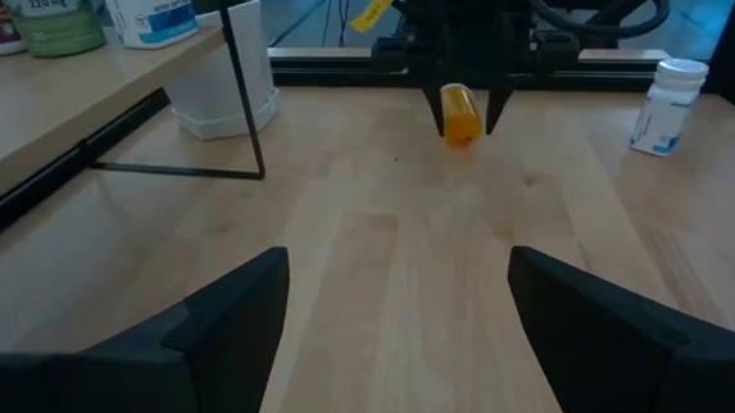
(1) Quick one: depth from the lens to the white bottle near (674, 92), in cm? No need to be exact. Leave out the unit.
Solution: 37
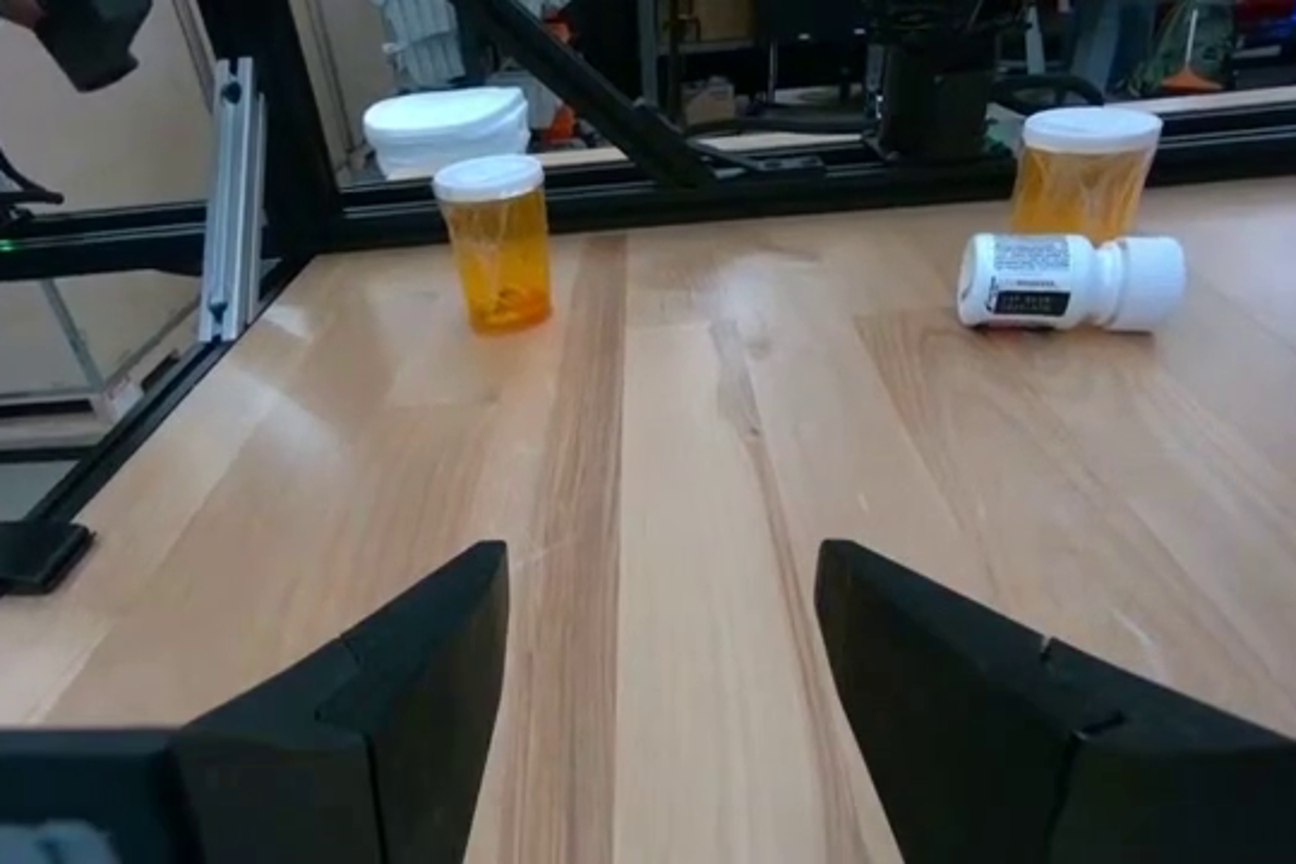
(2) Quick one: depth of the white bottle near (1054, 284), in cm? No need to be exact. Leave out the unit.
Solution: 28
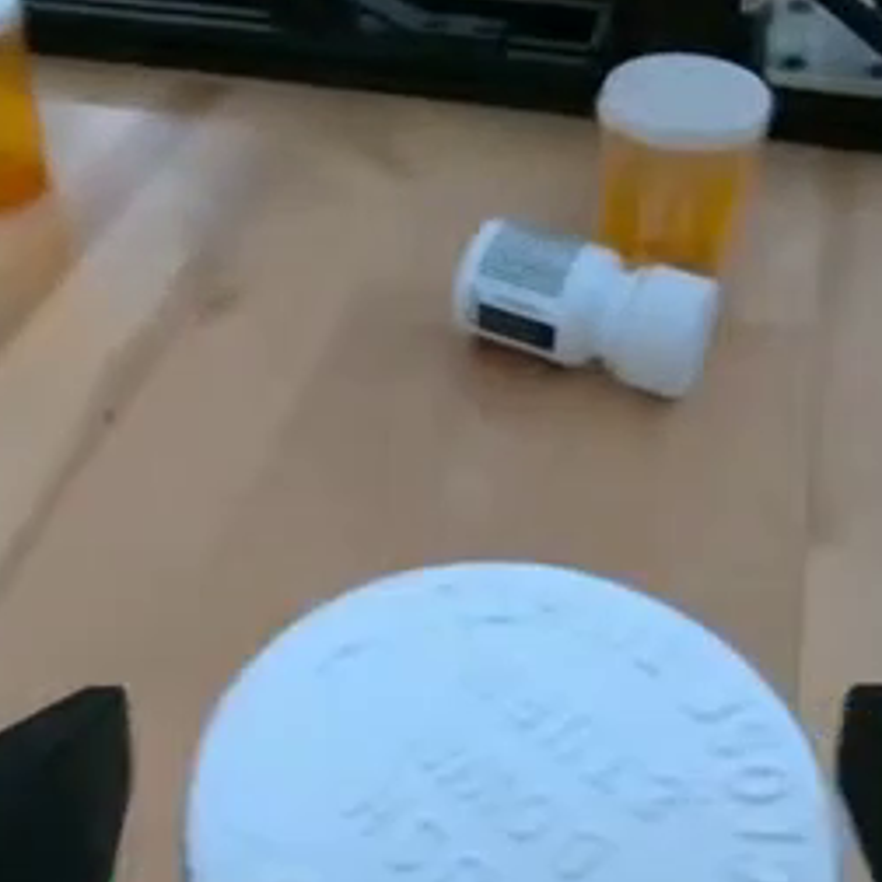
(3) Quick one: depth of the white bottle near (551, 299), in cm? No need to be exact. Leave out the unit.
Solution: 31
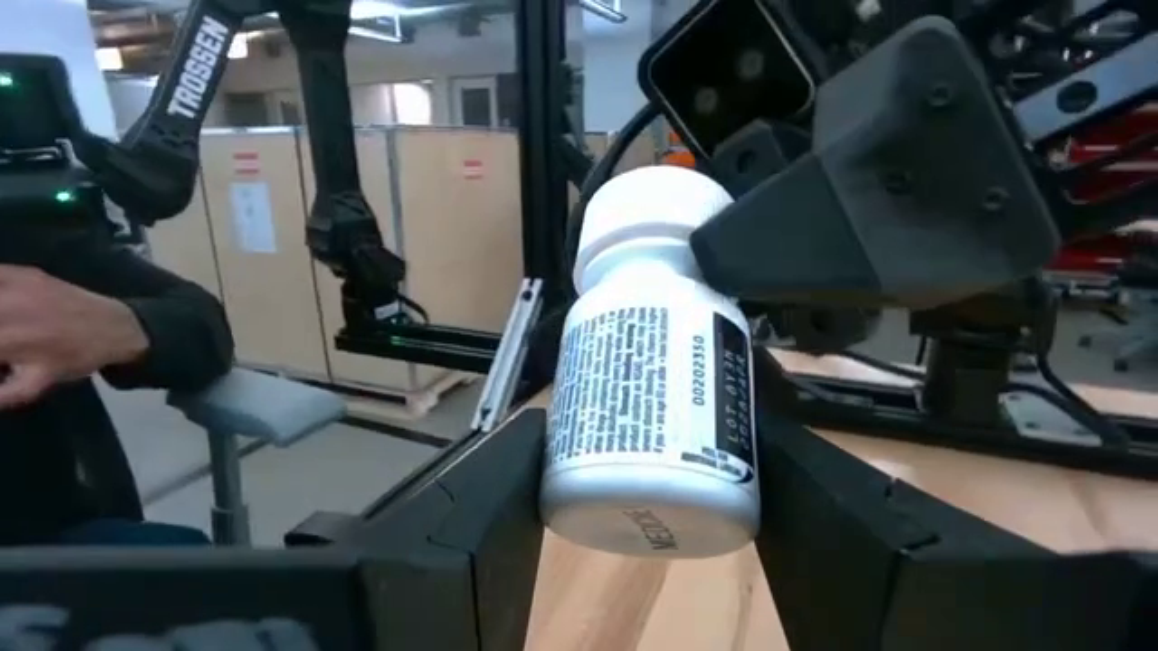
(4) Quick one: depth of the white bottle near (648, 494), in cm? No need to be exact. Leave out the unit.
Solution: 8
